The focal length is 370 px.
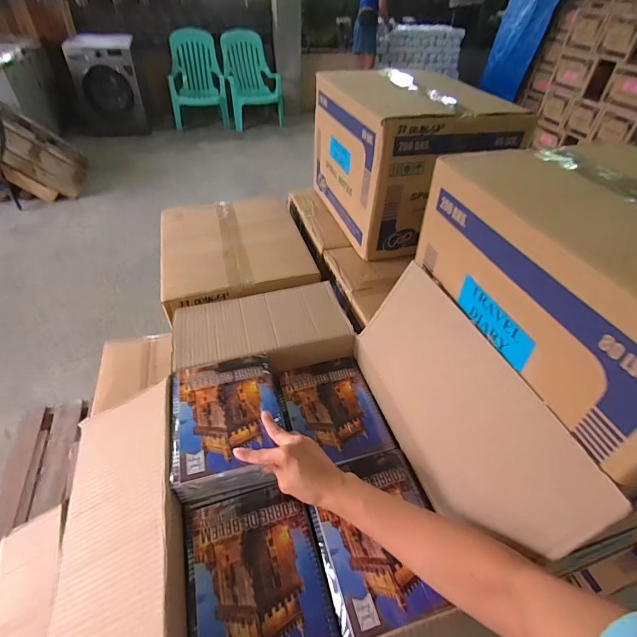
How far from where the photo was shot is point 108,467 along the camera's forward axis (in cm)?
55.3

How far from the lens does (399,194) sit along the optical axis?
779 millimetres

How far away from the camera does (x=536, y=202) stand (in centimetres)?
54.6

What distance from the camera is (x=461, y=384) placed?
495mm

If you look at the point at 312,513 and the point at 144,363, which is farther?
the point at 144,363

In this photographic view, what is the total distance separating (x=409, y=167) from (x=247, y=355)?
1.585ft

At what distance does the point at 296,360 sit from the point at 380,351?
162 millimetres

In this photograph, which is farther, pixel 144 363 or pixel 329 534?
pixel 144 363

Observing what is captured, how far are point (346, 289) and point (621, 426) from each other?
0.544 meters

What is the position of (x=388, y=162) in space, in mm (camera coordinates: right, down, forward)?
(136, -302, 719)

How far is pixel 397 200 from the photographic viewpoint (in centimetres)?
78.9

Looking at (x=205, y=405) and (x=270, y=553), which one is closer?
(x=270, y=553)

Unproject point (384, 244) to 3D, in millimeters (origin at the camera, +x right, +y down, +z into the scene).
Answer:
(152, -171, 859)

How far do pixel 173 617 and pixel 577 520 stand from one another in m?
0.425

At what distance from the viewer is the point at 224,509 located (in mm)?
522

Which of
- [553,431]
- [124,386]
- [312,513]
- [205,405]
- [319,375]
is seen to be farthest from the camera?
[124,386]

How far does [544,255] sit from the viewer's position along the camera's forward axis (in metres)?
0.368

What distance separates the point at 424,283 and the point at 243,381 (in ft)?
1.087

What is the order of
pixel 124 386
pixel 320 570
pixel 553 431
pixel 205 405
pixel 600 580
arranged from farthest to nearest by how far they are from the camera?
pixel 124 386
pixel 600 580
pixel 205 405
pixel 320 570
pixel 553 431

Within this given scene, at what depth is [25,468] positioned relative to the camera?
1.577m

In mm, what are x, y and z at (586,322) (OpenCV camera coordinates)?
(241, 3, 333)

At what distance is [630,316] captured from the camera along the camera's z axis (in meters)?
0.295

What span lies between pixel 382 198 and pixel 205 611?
2.384ft
